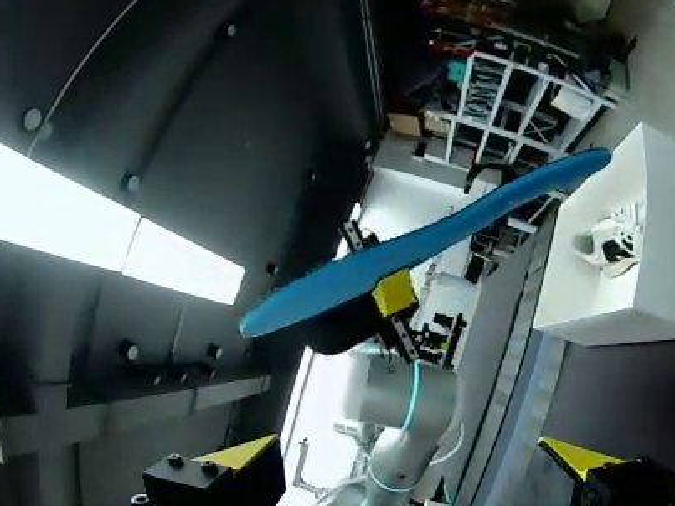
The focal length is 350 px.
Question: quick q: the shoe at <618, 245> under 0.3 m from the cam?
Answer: No

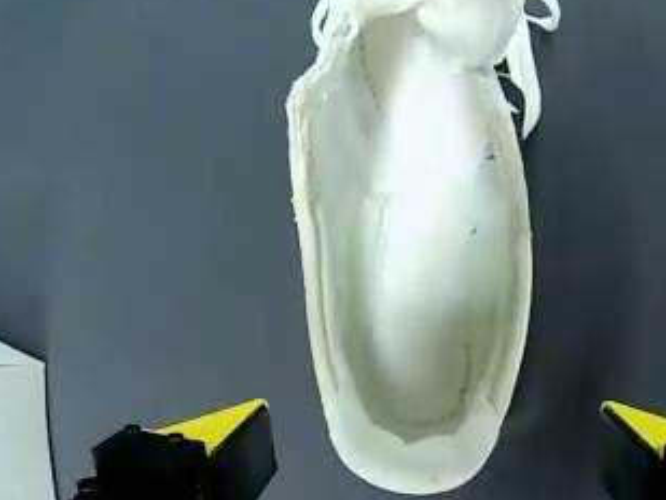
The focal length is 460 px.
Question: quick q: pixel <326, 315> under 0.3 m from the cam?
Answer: Yes

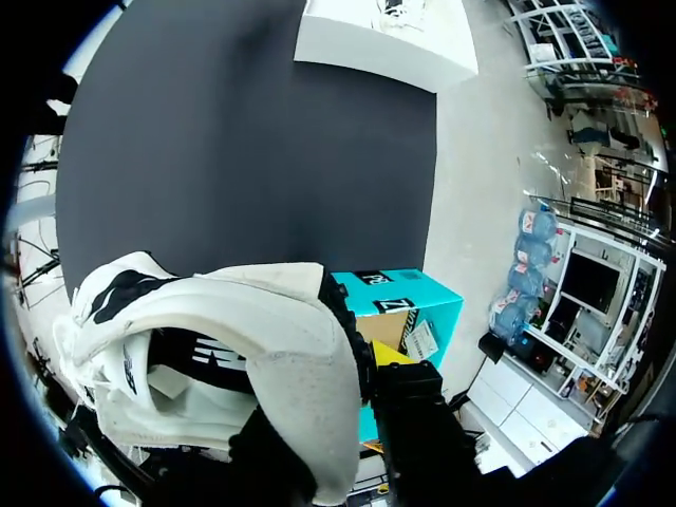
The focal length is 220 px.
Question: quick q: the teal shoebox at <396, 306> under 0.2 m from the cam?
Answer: No

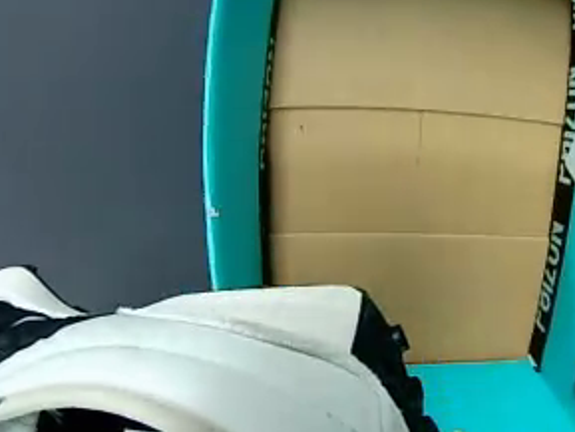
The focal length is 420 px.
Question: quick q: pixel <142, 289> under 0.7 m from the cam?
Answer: Yes

